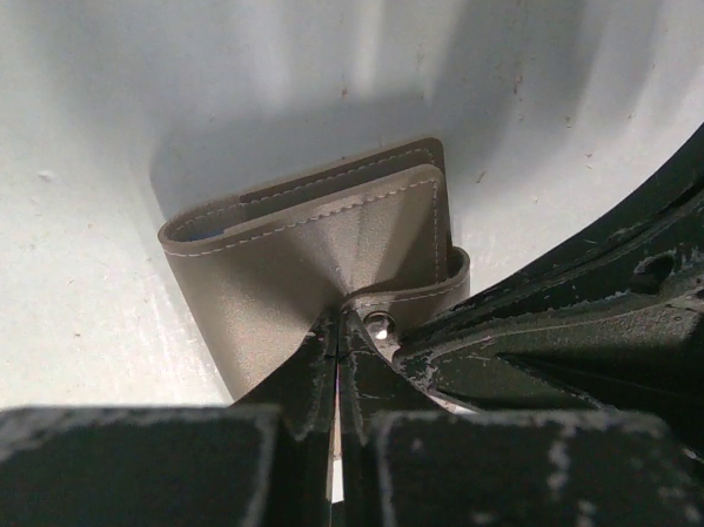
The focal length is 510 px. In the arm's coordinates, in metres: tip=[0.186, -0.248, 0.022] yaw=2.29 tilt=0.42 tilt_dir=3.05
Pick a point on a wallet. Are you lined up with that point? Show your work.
Wallet: at (332, 238)
Where the gripper would land: (324, 294)
Offset right in the picture ≈ -0.002 m
Offset up in the picture ≈ 0.030 m
Picture right, in the arm's axes = (cos(yaw), sin(yaw)) = (cos(2.29), sin(2.29)) = (-0.659, 0.752)
Picture up, in the arm's axes = (-sin(yaw), cos(yaw)) = (-0.752, -0.659)
Move = offset right * picture right + offset up * picture up = -0.002 * (-0.659, 0.752) + 0.030 * (-0.752, -0.659) = (-0.021, -0.021) m
Target = tip + move = (0.186, -0.248) + (-0.021, -0.021) = (0.165, -0.269) m
Length of the move = sqrt((-0.021)^2 + (-0.021)^2) = 0.030 m
Lined up (within 0.02 m)? 0.030 >= 0.02, so no
